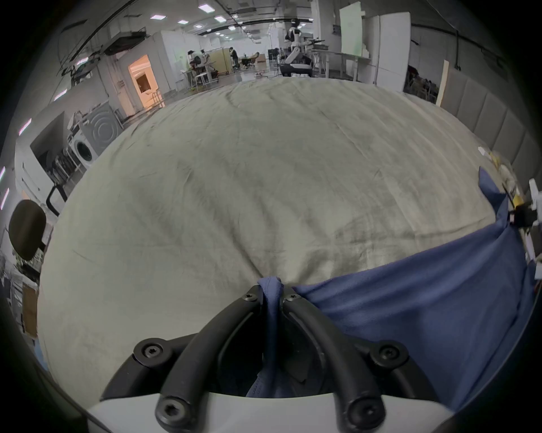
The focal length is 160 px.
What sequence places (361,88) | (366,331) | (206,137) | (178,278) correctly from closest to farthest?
(366,331) → (178,278) → (206,137) → (361,88)

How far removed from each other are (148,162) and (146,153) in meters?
0.052

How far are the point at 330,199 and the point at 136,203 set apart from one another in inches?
8.71

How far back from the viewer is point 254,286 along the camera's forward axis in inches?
3.82

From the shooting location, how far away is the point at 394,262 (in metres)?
0.090

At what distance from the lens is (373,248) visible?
0.102 meters

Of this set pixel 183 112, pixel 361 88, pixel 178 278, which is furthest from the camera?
pixel 361 88

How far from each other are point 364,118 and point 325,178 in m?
0.200

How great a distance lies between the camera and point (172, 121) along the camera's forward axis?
319 millimetres

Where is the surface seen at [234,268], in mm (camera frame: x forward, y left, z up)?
(104, 25, -35)

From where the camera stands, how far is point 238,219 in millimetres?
126

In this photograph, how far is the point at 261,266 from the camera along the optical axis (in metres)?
0.103

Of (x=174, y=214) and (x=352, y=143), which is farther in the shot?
(x=352, y=143)

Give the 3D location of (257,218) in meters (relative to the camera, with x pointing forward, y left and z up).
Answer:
(0.125, 0.011, -0.001)

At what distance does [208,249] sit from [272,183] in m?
0.080

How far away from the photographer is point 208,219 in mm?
129

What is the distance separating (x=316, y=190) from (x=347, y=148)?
87 mm

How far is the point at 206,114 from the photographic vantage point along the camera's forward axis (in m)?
0.293

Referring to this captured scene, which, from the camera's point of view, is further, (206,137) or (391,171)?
(206,137)

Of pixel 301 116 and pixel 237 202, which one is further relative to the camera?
pixel 301 116

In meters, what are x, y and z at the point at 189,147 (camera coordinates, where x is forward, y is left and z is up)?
(0.208, 0.123, 0.106)

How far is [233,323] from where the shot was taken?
0.063m

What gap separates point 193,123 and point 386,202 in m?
0.350
